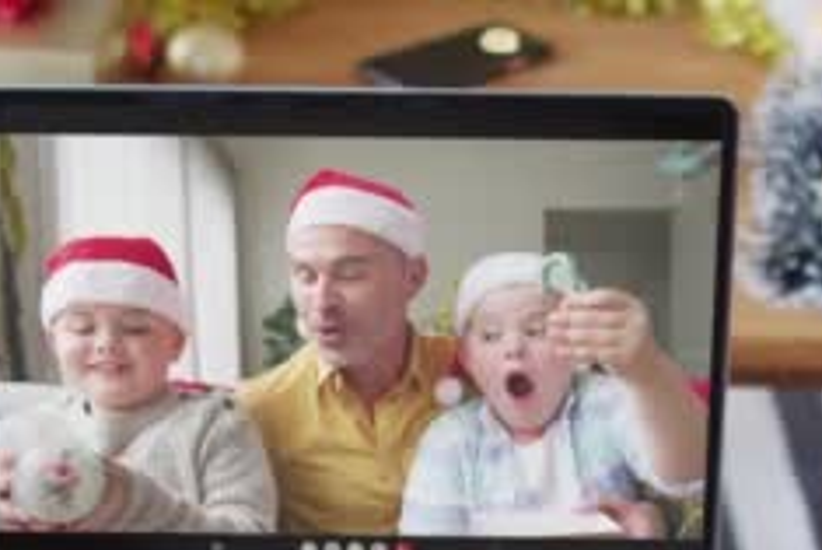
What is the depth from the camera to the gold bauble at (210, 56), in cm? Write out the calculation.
Edge pixels: (164, 52), (246, 52)
Real size across the view ≈ 5.7 cm
Size in pixels = 246 - 164 = 82 px
Focal length ≈ 2480 px
Depth = focal length × real size / size in pixels = 2480 × 5.7 / 82 = 172.4 cm
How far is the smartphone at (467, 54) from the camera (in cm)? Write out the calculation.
Edge pixels: (370, 85), (542, 36)
Real size across the view ≈ 12.8 cm
Size in pixels = √((542 - 370)² + (85 - 36)²) = 179 px
Depth = focal length × real size / size in pixels = 2480 × 12.8 / 179 = 177.3 cm
